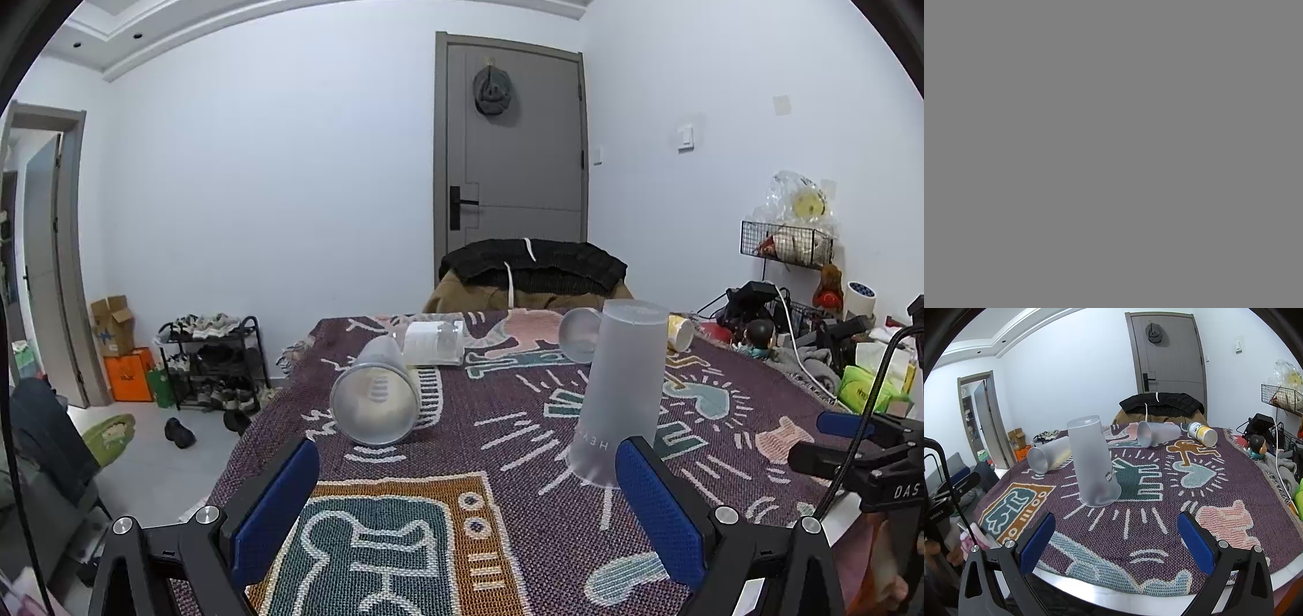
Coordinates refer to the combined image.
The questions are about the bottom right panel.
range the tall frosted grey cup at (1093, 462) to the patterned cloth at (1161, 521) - 14.4 centimetres.
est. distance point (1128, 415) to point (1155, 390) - 107.0 centimetres.
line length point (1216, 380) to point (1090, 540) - 174.7 centimetres.
